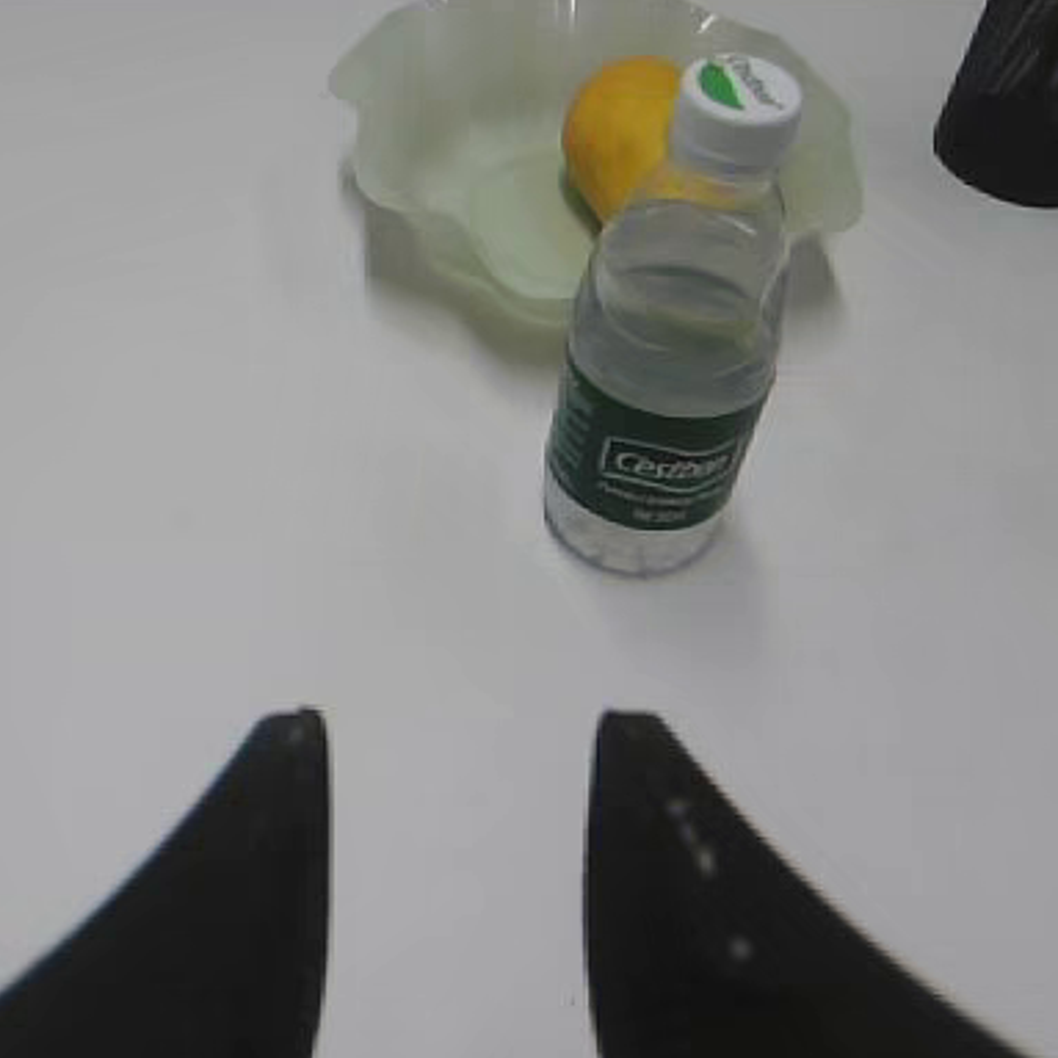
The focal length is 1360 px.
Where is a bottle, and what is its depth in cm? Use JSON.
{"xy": [675, 338], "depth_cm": 37.5}
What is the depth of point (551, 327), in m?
0.53
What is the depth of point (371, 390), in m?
0.50
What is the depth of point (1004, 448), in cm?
50.2
